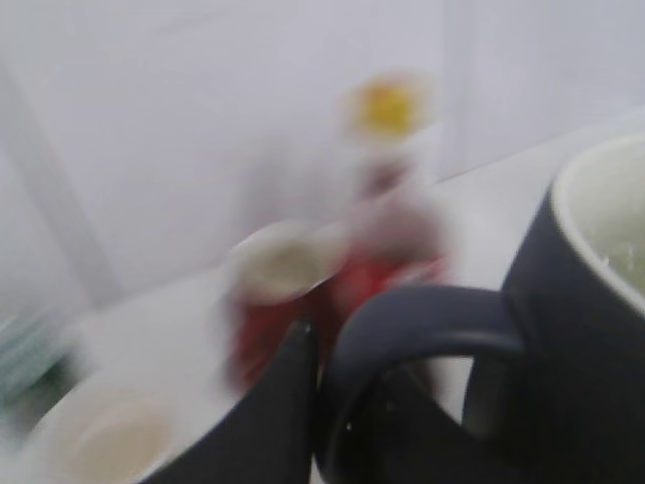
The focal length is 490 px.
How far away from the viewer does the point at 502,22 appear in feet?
1.630

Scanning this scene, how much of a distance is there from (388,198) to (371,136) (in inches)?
1.40

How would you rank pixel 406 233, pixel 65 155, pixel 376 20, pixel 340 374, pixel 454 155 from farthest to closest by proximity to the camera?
pixel 454 155 → pixel 376 20 → pixel 65 155 → pixel 406 233 → pixel 340 374

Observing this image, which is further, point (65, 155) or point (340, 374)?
point (65, 155)

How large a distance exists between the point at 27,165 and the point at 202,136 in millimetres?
124

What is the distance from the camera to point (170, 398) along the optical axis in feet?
1.176

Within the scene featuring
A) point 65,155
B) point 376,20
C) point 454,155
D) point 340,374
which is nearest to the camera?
point 340,374

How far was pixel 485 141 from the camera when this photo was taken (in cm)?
58.1

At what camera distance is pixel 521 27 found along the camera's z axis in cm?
51.2

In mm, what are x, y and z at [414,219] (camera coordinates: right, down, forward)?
(45, -3, 241)

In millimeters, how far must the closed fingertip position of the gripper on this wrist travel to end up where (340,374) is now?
36

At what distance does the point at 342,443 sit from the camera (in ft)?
0.295

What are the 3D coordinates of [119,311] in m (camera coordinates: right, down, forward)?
(-0.178, 0.075, 0.437)

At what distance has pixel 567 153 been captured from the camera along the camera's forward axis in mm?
619

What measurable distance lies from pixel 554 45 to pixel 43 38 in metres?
0.499

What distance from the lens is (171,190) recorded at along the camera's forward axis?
0.414 m

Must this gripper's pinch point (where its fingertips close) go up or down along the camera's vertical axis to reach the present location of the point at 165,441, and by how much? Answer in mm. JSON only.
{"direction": "down", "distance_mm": 74}

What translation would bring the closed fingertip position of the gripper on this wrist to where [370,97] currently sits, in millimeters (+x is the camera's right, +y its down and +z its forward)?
(17, -88, 86)

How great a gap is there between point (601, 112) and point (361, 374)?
0.709 m

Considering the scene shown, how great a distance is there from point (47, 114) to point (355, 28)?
24.5 cm

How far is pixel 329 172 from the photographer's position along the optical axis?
0.487 metres

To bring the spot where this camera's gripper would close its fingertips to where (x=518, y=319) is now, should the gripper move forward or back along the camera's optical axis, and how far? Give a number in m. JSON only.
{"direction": "back", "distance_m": 0.038}

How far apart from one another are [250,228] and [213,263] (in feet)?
0.162

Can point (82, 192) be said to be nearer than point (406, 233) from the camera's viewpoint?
No

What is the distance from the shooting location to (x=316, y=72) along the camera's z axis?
422mm

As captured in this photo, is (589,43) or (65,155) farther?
(589,43)

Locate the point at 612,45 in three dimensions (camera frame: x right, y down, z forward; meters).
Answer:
(0.348, -0.215, 0.602)
